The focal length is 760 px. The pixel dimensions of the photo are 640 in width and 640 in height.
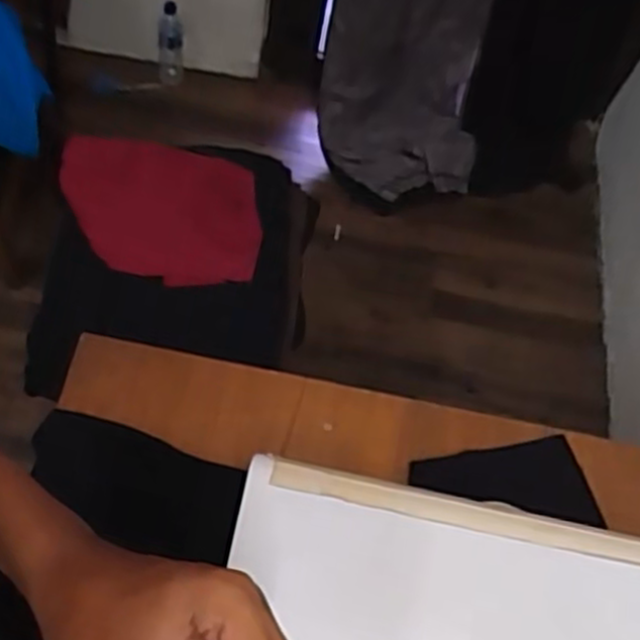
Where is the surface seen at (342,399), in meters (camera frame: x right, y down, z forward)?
(0.018, 0.084, 0.803)

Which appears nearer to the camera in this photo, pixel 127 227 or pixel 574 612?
pixel 574 612

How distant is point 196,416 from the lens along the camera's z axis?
0.788 metres

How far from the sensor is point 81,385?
77.7 cm

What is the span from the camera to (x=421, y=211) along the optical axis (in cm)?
202.5

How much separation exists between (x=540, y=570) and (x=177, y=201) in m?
0.761

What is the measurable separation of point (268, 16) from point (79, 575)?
1963 millimetres

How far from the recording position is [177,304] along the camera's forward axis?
133.2cm

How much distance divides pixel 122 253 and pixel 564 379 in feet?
3.595

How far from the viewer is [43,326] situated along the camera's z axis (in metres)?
1.355

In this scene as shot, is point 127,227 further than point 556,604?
Yes

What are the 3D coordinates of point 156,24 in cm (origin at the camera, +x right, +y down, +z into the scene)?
(-44.0, -77.0, 201.3)

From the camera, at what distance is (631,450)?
82.7 cm

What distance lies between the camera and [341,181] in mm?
2020

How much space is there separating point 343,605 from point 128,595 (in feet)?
0.939

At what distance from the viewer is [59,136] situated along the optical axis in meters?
1.439

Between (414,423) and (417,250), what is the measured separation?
1.217 metres

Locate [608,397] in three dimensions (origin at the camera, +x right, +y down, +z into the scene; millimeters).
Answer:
(604, 175, 1793)

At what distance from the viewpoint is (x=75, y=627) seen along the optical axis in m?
0.285

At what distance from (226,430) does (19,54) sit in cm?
99.9
